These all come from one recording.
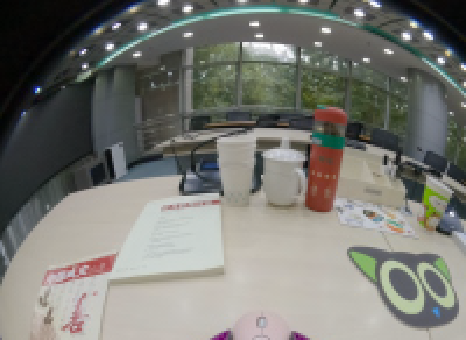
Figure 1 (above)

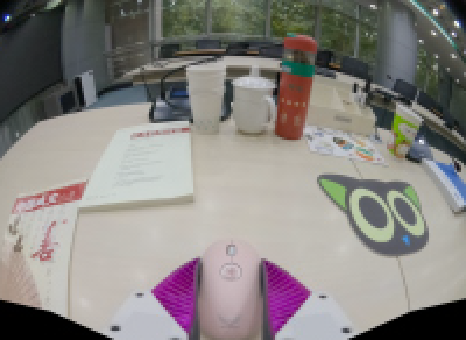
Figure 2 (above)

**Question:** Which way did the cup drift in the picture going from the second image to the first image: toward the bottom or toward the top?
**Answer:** toward the bottom

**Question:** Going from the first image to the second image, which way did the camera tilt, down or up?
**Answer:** down

